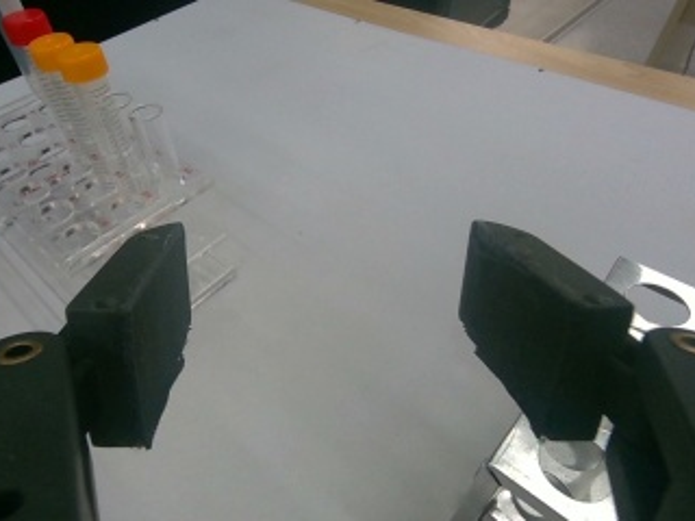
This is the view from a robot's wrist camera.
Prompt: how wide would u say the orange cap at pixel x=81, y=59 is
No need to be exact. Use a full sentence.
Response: The estimated width of the orange cap at pixel x=81, y=59 is 2 cm.

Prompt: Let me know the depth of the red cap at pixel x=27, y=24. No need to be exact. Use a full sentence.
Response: The depth at the red cap at pixel x=27, y=24 is 23 cm.

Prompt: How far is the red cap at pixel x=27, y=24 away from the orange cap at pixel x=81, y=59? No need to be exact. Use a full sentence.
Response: The 3D distance between the red cap at pixel x=27, y=24 and the orange cap at pixel x=81, y=59 comes to 5 cm.

